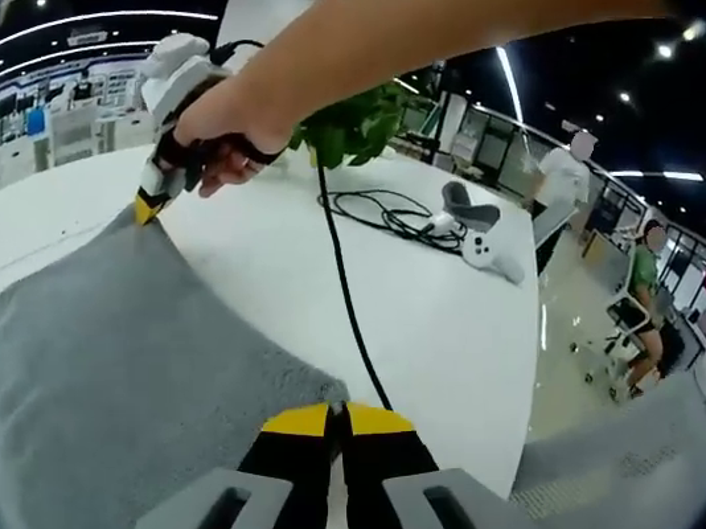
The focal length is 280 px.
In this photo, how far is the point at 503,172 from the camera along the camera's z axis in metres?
5.46

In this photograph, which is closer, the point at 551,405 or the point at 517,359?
the point at 517,359

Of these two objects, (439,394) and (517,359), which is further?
(517,359)

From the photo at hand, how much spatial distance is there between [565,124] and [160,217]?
22.124ft

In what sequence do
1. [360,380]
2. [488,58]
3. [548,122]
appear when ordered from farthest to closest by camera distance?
[548,122] → [488,58] → [360,380]

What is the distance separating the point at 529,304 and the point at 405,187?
1.816ft

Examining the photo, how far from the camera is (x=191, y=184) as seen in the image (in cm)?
23.5

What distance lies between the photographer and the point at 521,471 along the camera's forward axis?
6.38 inches

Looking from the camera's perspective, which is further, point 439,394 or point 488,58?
point 488,58

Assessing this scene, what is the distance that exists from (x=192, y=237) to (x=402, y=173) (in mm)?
891

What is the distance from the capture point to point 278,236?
15.23 inches

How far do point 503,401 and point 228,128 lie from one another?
340mm

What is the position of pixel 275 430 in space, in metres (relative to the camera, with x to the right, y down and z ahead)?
(-0.027, 0.057, 0.082)

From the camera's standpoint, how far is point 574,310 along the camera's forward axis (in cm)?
236.2

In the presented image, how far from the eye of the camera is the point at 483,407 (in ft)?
0.71

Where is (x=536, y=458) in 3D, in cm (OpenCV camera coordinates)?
(16.9, 17.4, 16.9)

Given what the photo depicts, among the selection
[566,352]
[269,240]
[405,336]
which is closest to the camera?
[405,336]

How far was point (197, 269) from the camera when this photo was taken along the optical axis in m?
0.28

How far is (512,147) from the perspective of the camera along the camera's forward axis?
509.7 centimetres

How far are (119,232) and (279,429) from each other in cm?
27.0

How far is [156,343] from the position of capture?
0.16m

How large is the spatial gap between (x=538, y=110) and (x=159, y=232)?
6.55 meters

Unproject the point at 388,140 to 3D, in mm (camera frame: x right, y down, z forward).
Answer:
(74, -262, 554)
